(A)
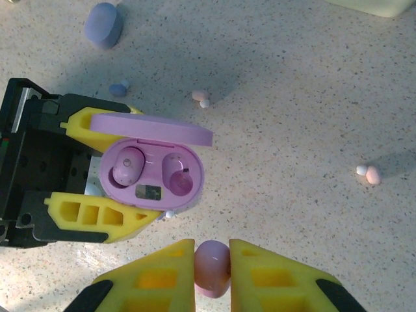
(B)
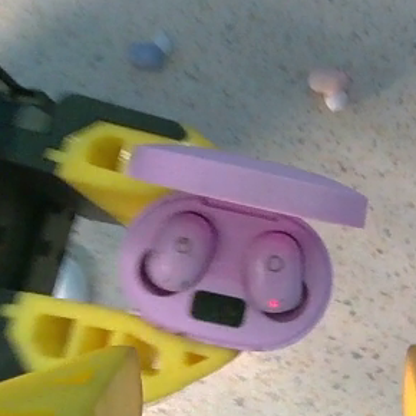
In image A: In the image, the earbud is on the left.
